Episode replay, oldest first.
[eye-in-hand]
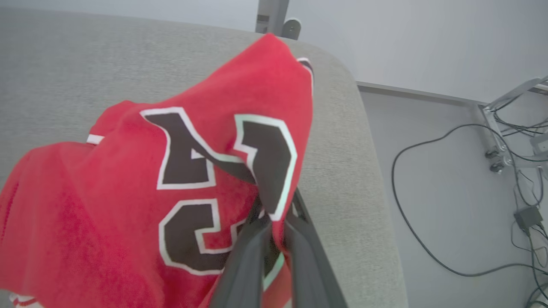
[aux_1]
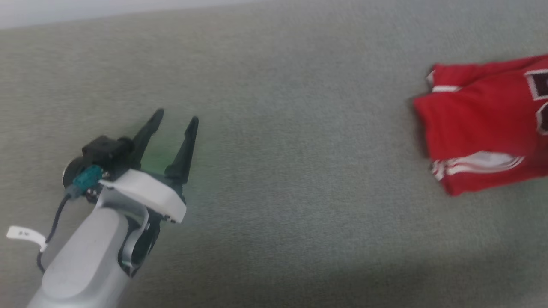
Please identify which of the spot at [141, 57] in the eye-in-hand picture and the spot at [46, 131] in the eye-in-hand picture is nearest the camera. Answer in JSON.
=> {"result": "spot at [46, 131] in the eye-in-hand picture"}
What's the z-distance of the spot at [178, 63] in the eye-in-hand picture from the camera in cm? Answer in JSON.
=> {"result_cm": 27.9}
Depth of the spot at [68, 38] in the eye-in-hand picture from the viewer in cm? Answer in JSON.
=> {"result_cm": 25.9}
